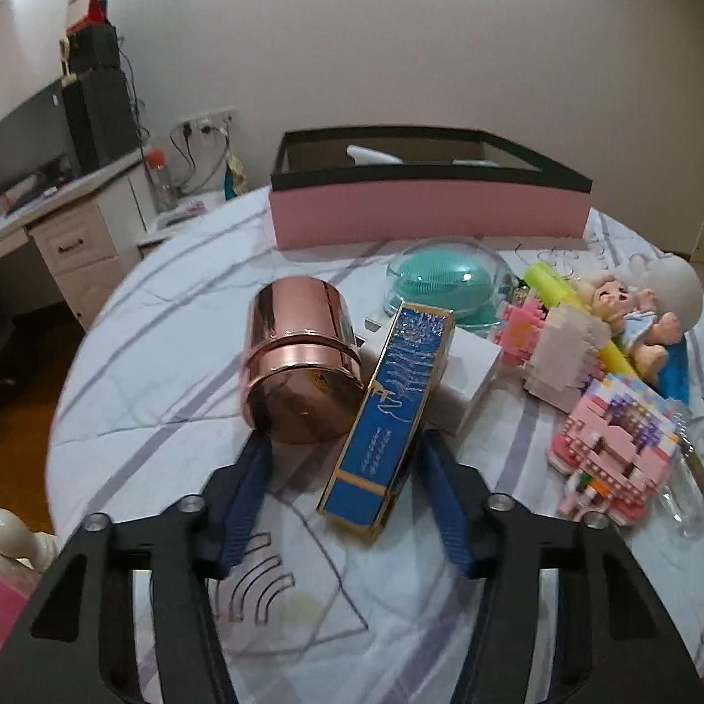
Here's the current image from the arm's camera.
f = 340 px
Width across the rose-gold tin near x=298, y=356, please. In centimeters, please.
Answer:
Around 4.0 cm, I'd say.
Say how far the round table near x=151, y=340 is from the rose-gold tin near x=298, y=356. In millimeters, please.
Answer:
Around 113 mm.
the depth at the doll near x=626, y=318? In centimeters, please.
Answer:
Maybe 12.8 cm.
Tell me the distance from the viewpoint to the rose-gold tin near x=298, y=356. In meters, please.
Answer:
Roughly 0.106 m.
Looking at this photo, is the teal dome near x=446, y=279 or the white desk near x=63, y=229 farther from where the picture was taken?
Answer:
The white desk is deeper.
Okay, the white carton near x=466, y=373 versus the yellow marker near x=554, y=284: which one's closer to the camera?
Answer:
It looks like the white carton is nearer.
